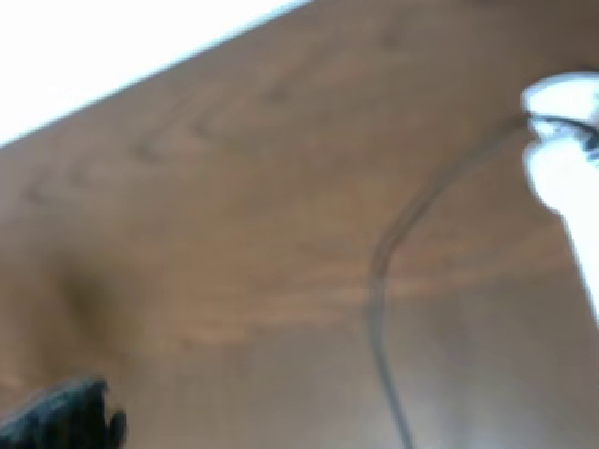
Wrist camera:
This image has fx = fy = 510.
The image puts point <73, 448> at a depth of 88 mm.
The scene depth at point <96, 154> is 684 mm.
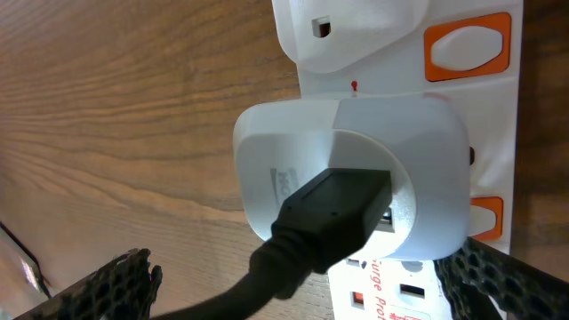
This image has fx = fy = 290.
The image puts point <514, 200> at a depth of 107 mm.
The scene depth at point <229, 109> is 162 mm.
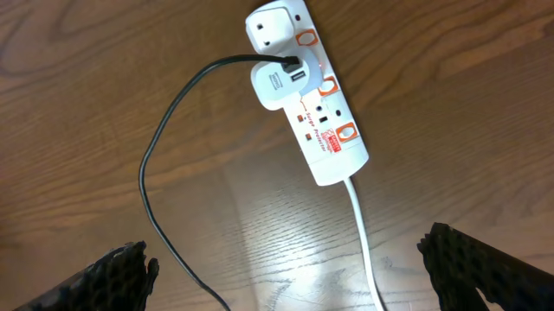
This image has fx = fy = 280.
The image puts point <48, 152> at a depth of 403 mm.
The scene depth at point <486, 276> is 68 mm.
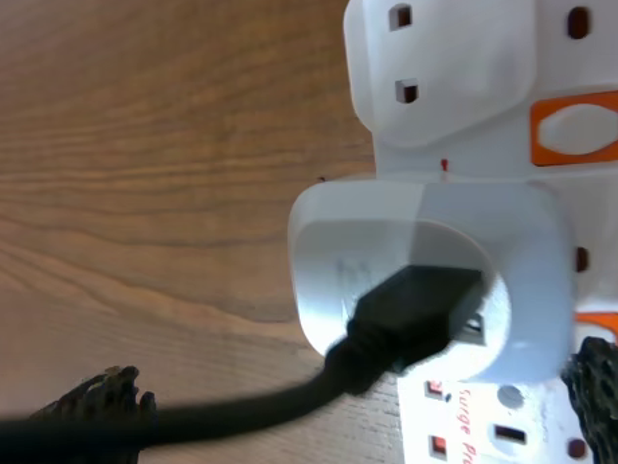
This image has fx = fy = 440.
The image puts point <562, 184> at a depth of 100 mm.
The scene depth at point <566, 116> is 96 mm.
